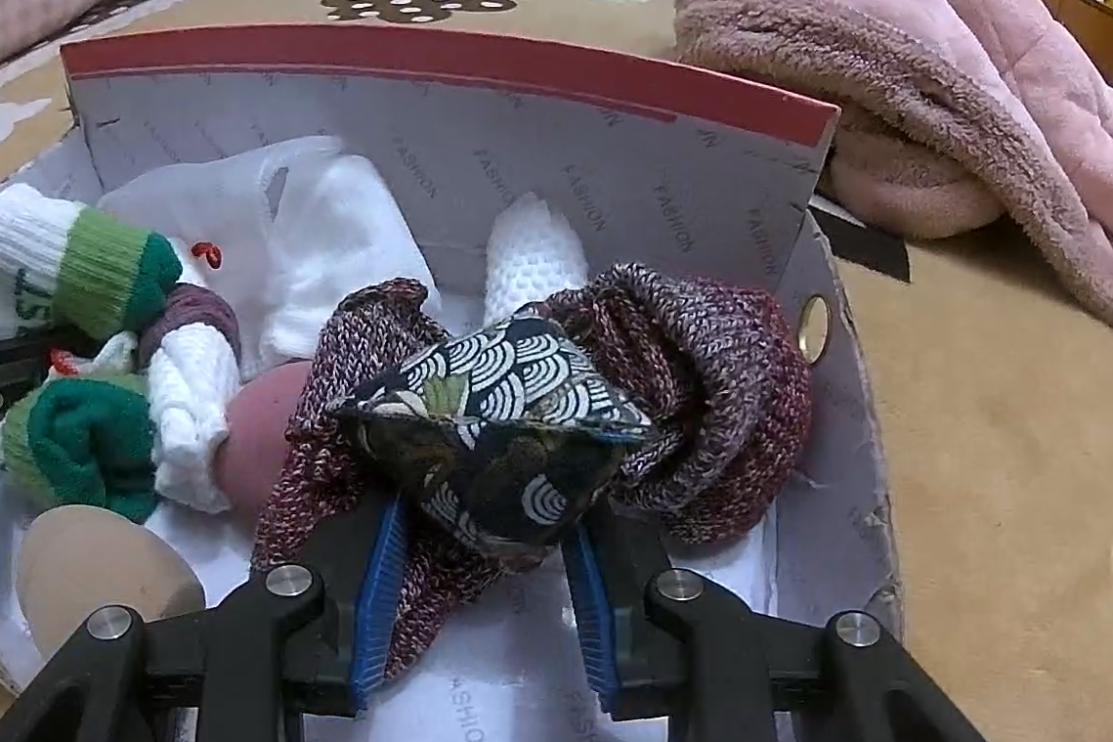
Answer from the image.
Q: If a depth map placed the dark patterned pouch at the distance where the pink fleece robe really is, would the mapped distance for the dark patterned pouch be too low or too high?
A: too high
Q: Treating the picture as a map oriented with south at the top, which is further south: the pink fleece robe or the dark patterned pouch?
A: the pink fleece robe
Q: To slide the pink fleece robe to the horizontal centre of the photo, which way should it move, left or right?
A: left
Q: To drag the sock at column 70, row 266 away from the dark patterned pouch, should I pull it leftward in the picture?
A: yes
Q: If the pink fleece robe and the sock at column 70, row 266 were towed in a line straight toward the camera, would the sock at column 70, row 266 be in front?
A: yes
Q: A robot must reject the incorrect claim about distance to the camera. Which does it reject: the sock at column 70, row 266 is nearer or the dark patterned pouch is nearer?
A: the sock is nearer
